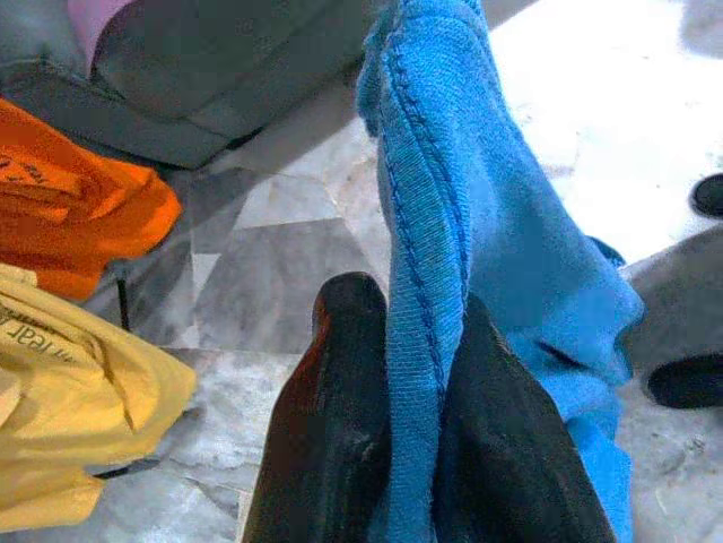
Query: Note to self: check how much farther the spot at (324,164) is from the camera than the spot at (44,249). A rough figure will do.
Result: 17 cm
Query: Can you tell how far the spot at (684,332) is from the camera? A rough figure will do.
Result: 65 cm
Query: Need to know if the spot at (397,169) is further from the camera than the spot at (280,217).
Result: No
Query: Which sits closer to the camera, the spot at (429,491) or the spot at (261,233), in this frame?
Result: The spot at (429,491)
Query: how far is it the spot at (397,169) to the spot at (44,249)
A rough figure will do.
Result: 97 cm
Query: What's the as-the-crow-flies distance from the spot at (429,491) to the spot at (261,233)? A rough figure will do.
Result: 103 cm
